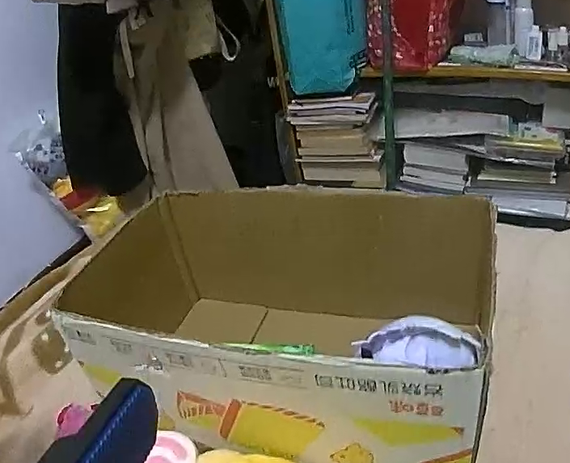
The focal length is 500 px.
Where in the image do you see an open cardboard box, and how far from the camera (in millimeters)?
[289, 399], 228 millimeters

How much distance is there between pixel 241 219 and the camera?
361mm

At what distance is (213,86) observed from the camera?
115.7 centimetres

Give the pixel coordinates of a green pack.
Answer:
(264, 348)

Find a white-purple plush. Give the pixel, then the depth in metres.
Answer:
(422, 343), 0.220 metres

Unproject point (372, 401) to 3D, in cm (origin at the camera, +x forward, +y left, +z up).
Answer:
(20.9, -3.7, -7.5)

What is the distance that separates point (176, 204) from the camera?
37.3 cm

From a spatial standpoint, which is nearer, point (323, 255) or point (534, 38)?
point (323, 255)

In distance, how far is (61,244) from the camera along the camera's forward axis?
1298mm

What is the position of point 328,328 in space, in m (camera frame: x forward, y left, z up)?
(0.369, -0.032, -0.073)

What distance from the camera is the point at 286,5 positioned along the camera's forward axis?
933mm

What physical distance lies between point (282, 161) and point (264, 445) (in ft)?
3.31

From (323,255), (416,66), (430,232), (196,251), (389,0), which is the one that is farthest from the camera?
(416,66)

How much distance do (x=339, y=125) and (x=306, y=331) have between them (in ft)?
2.54

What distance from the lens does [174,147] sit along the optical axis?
3.808ft

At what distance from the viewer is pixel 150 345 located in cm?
24.1

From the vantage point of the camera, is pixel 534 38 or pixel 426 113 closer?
pixel 534 38

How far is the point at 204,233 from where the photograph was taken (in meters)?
0.38

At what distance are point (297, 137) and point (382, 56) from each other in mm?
300

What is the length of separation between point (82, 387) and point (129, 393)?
31.7cm
